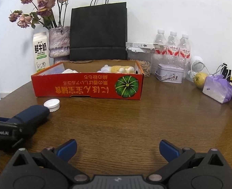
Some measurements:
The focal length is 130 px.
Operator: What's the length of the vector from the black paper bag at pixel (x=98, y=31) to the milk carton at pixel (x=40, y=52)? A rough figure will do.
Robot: About 0.29 m
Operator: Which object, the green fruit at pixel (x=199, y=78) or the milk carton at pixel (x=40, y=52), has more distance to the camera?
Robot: The milk carton
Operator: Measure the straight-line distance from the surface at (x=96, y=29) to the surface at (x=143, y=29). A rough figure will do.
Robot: About 0.23 m
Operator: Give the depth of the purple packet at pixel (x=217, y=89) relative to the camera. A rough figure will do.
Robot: About 0.34 m
